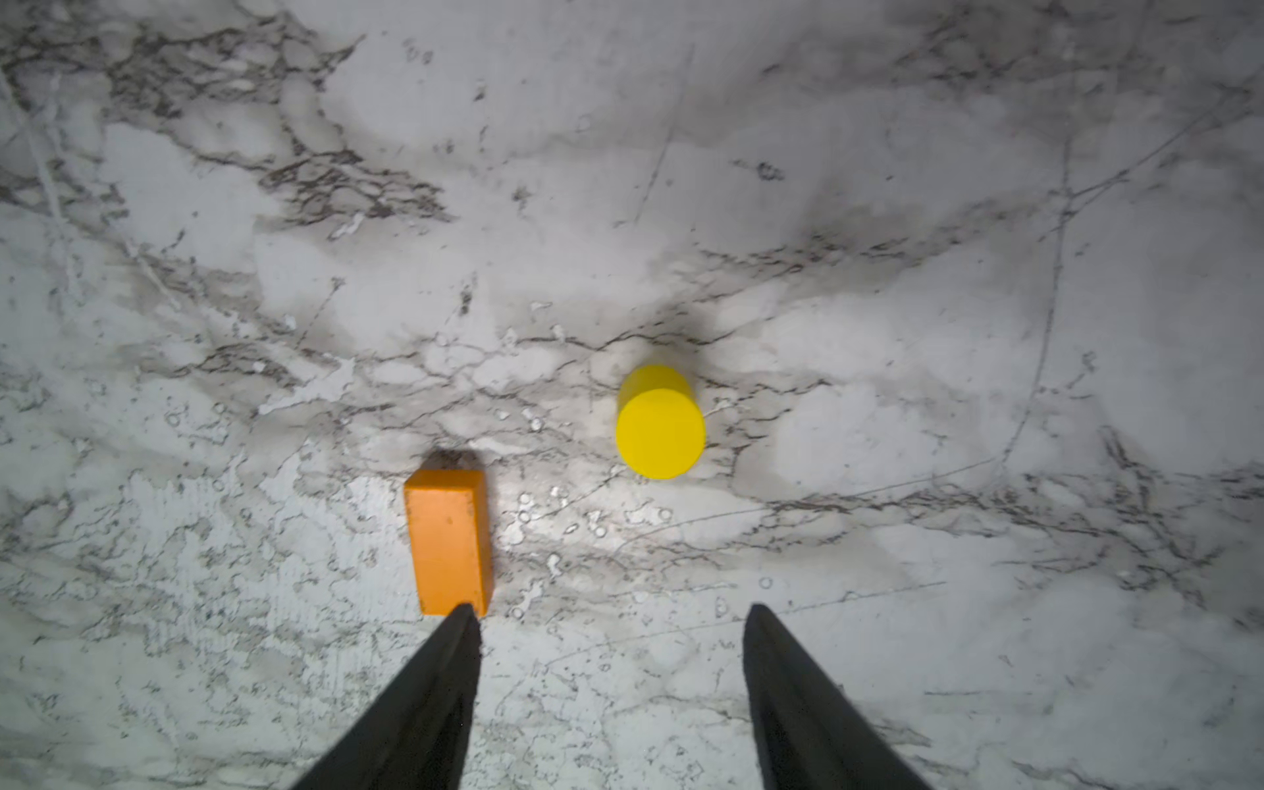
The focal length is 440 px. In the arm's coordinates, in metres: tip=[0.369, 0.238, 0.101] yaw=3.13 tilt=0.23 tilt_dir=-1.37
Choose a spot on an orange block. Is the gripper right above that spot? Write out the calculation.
Orange block: at (445, 498)
Spot straight below the gripper: (620, 457)
Gap right in the picture ≈ -0.067 m
Gap up in the picture ≈ -0.011 m
Picture right, in the arm's axes = (cos(yaw), sin(yaw)) = (cos(3.13), sin(3.13)) = (-1.000, 0.012)
Picture up, in the arm's axes = (-sin(yaw), cos(yaw)) = (-0.012, -1.000)
Move = gap right · picture right + gap up · picture up = -0.067 · (-1.000, 0.012) + (-0.011) · (-0.012, -1.000) = (0.067, 0.010) m
New position = tip + move = (0.369, 0.238) + (0.067, 0.010) = (0.436, 0.248) m
Length of the move = √(0.067² + 0.010²) = 0.068 m
Lined up (within 0.02 m)? 0.068 ≥ 0.02, so no
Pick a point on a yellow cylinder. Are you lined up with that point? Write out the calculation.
Yellow cylinder: at (660, 429)
Spot straight below the gripper: (620, 457)
Gap right in the picture ≈ 0.014 m
Gap up in the picture ≈ 0.022 m
Picture right, in the arm's axes = (cos(yaw), sin(yaw)) = (cos(3.13), sin(3.13)) = (-1.000, 0.012)
Picture up, in the arm's axes = (-sin(yaw), cos(yaw)) = (-0.012, -1.000)
Move = gap right · picture right + gap up · picture up = 0.014 · (-1.000, 0.012) + 0.022 · (-0.012, -1.000) = (-0.014, -0.022) m
New position = tip + move = (0.369, 0.238) + (-0.014, -0.022) = (0.355, 0.216) m
Length of the move = √((-0.014)² + (-0.022)²) = 0.026 m
Lined up (within 0.02 m)? 0.026 ≥ 0.02, so no
